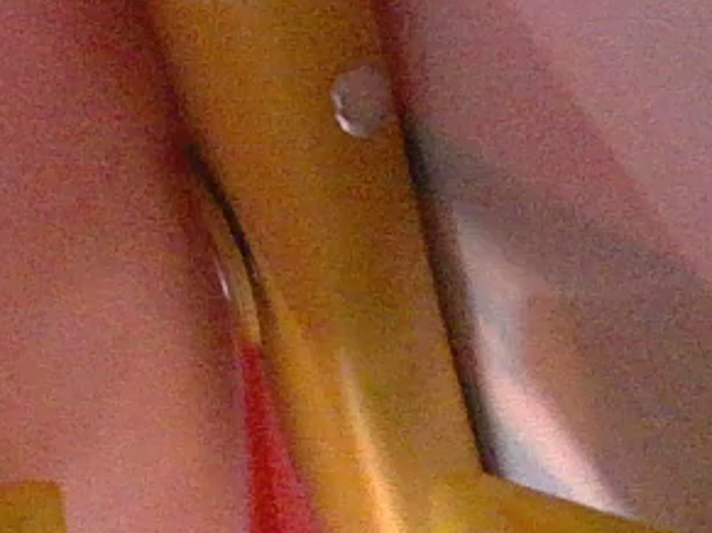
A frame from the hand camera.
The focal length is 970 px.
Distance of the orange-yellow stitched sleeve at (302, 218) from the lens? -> It's about 87 mm away.
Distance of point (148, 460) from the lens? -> It's about 108 mm away.
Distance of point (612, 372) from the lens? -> It's about 86 mm away.
